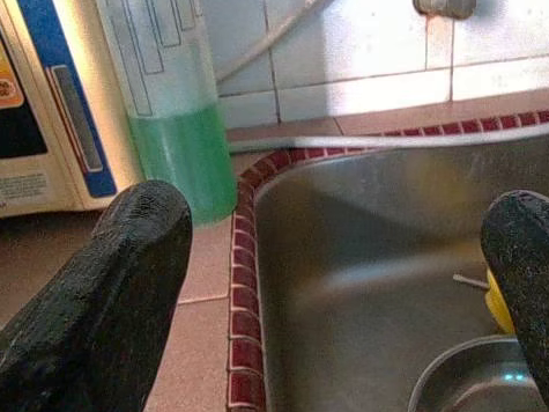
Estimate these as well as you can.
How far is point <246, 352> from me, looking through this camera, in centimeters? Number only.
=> 22.7
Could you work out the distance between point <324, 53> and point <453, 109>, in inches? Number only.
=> 5.7
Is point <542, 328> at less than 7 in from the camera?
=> Yes.
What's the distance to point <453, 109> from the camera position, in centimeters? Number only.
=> 46.3
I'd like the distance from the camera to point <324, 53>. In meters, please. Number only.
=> 0.456
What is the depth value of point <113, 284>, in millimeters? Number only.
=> 69
